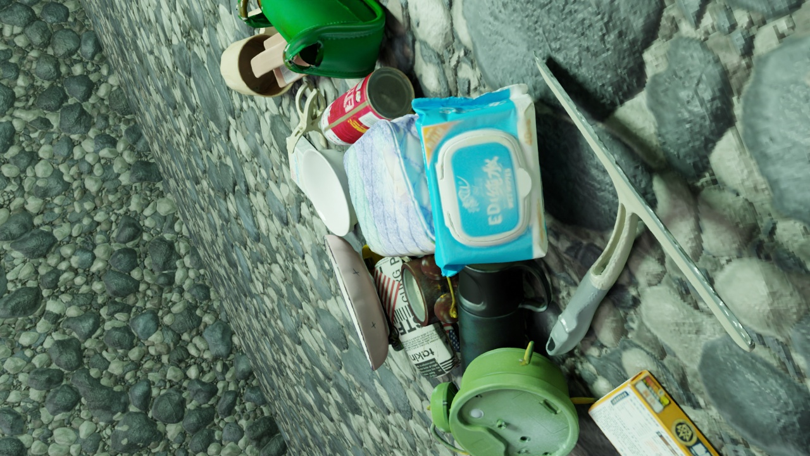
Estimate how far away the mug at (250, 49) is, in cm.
82.1
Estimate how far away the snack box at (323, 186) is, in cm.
87.6
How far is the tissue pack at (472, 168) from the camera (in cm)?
45.1
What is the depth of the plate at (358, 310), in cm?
78.1
